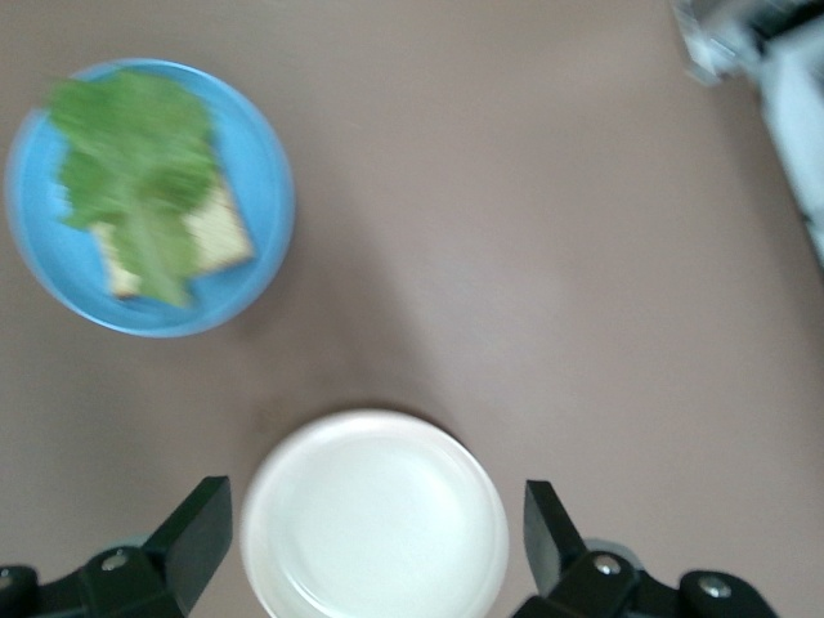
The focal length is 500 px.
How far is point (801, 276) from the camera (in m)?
0.40
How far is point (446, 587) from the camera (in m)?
0.40
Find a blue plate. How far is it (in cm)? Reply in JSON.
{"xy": [61, 254], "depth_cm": 36.7}
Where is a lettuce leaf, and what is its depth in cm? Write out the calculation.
Position in the image: (138, 168)
Endpoints: (122, 69), (156, 297)
Apparent span = sqrt((156 - 122)^2 + (297 - 69)^2) = 231 px
True span ≈ 16.3 cm
Depth = focal length * true span / apparent span = 500 * 16.3 / 231 = 35.3 cm
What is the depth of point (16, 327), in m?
0.39
